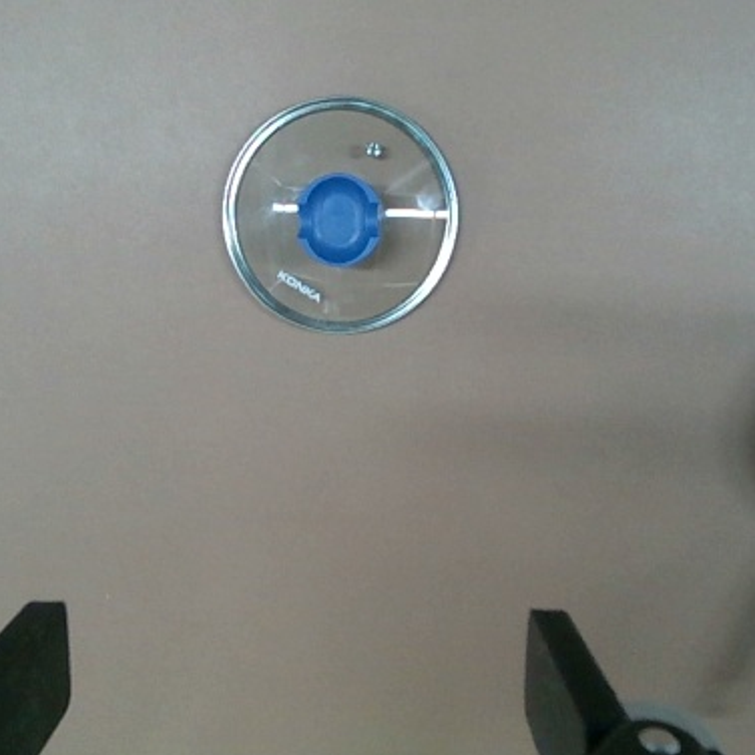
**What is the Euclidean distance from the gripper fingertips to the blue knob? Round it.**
15 in.

